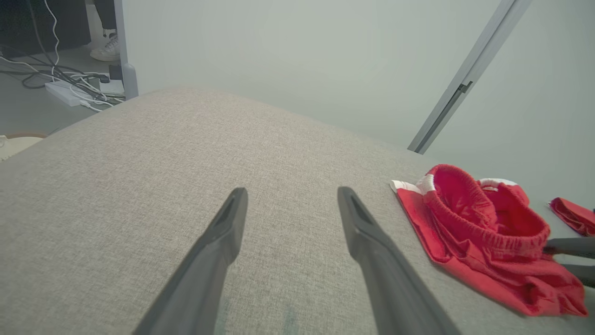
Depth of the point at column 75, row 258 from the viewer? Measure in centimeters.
Approximately 14.7cm
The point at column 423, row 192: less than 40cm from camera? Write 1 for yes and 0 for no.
1
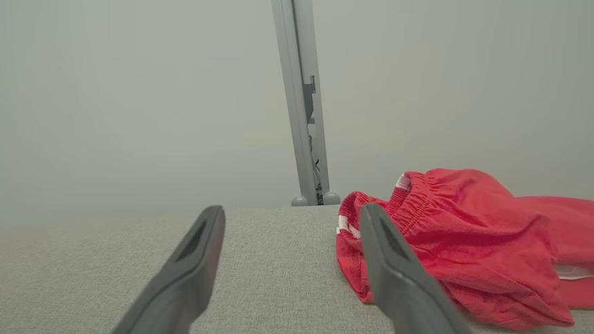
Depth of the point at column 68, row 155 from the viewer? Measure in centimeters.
Approximately 77.9cm
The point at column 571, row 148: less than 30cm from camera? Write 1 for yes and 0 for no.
0
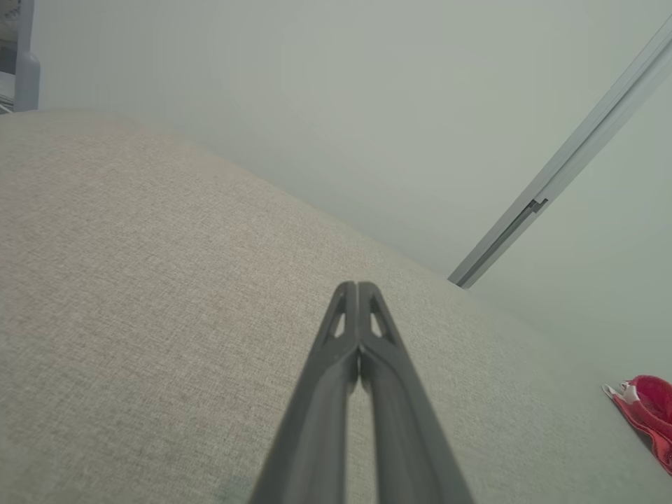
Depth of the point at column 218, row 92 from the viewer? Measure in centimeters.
Approximately 62.8cm
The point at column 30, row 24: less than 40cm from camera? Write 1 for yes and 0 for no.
0
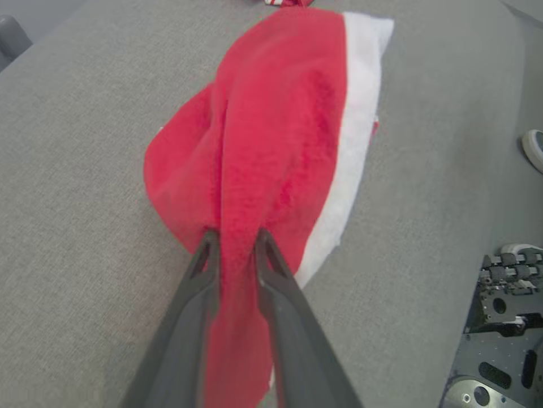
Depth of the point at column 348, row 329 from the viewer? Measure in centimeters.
Approximately 20.7cm
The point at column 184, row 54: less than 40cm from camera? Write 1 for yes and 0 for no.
1
